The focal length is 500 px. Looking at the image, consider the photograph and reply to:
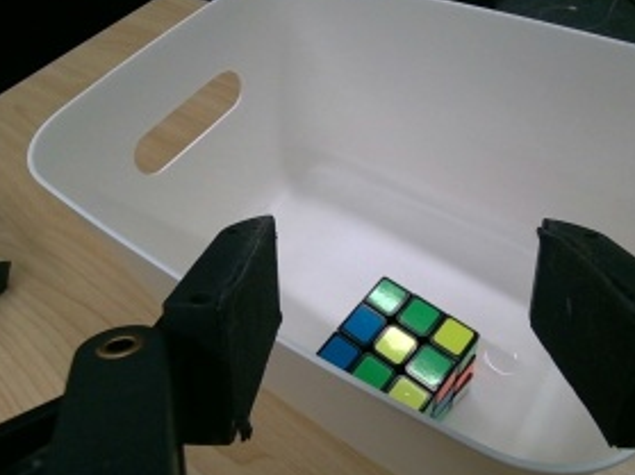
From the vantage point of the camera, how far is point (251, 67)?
12.09 inches

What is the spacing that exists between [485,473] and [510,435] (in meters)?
0.136

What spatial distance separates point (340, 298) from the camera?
316 mm

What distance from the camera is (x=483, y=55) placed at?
0.241 m

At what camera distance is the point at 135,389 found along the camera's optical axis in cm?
6.0

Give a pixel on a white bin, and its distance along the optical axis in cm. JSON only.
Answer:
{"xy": [567, 35], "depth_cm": 20.7}

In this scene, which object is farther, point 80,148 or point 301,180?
point 301,180

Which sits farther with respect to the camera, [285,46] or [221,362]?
[285,46]

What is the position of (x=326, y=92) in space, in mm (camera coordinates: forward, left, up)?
(326, -7, 96)

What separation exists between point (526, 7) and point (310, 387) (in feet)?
5.857

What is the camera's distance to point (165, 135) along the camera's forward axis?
452mm

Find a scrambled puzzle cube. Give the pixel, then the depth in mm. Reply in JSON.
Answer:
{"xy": [401, 346], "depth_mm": 226}

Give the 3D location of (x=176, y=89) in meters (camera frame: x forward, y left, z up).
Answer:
(0.275, 0.075, 0.080)

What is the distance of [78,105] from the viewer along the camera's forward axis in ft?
0.781

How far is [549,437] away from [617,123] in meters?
0.159

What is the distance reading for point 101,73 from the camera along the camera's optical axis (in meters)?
0.533

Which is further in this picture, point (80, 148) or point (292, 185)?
point (292, 185)

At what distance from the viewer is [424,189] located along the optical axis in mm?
335
